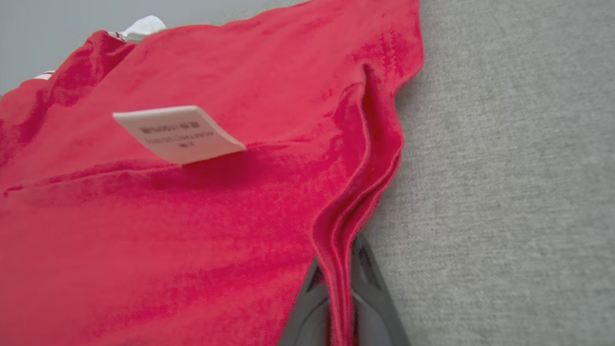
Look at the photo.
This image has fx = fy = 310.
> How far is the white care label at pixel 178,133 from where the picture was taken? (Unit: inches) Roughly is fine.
5 in.
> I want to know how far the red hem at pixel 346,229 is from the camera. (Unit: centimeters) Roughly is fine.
9 cm.
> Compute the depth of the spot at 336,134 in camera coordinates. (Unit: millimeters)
120 mm.
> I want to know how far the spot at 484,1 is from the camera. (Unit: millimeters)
162 mm.
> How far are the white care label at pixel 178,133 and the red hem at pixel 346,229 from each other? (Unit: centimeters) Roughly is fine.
7 cm.
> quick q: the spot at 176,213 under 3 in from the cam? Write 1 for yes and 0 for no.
0
